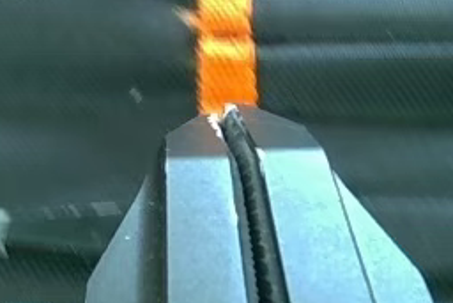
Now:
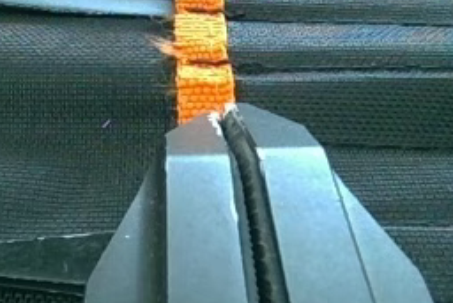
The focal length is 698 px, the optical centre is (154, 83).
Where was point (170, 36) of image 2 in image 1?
[195, 6]
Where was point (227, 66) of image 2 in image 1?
[249, 38]
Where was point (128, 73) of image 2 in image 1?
[156, 45]
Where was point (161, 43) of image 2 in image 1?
[186, 14]
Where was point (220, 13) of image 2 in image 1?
out of view
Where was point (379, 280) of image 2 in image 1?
on the gripper
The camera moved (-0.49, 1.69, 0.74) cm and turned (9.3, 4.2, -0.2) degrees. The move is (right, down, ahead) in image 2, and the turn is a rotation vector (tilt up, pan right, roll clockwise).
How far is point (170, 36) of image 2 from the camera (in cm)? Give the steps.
Same point in image 1: (195, 6)
Lens distortion: small
Corrected for the turn = (195, 6) rotated by (-9.3, -4.2, 0.2) degrees = (144, 120)
Parallax in y = 120 - 36 = 84 px
Pixels from centre = 120 - 83 = 37 px
Depth = (focal length × move down - pixels from centre × move ahead) / parallax = (698 × 1.69 - 37 × 0.74) / 84 = (1179.62 - 27.38) / 84 = 1152.24 / 84 = 13.7 cm
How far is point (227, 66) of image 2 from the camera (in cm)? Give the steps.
Same point in image 1: (249, 38)
Lens distortion: small
Corrected for the turn = (249, 38) rotated by (-9.3, -4.2, 0.2) degrees = (197, 152)
Parallax in y = 152 - 66 = 86 px
Pixels from centre = 152 - 83 = 69 px
Depth = (focal length × move down - pixels from centre × move ahead) / parallax = (698 × 1.69 - 69 × 0.74) / 86 = (1179.62 - 51.06) / 86 = 1128.56 / 86 = 13.1 cm
